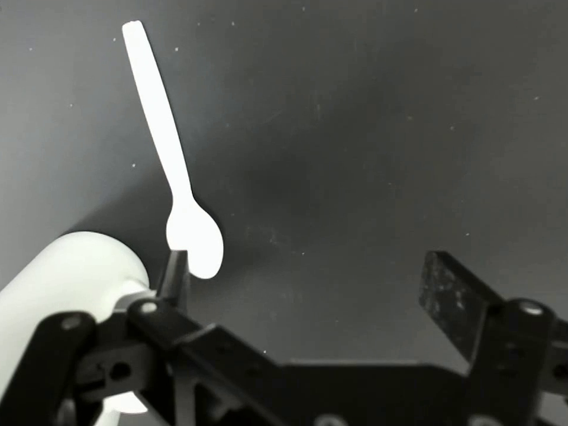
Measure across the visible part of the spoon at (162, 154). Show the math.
Physical size ≈ 12.6 cm
Opposite edges: (131, 69), (209, 278)
Size in pixels = √((209 - 131)² + (278 - 69)²) = 223 px
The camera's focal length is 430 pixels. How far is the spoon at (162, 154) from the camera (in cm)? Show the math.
Distance = focal length · physical size / size in pixels = 430 · 12.6 / 223 = 24.3 cm
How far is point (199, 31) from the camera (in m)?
0.205
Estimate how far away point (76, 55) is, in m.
0.213
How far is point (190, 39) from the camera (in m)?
0.207
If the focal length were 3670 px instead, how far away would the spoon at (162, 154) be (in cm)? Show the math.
Distance = focal length · physical size / size in pixels = 3670 · 12.6 / 223 = 207.4 cm
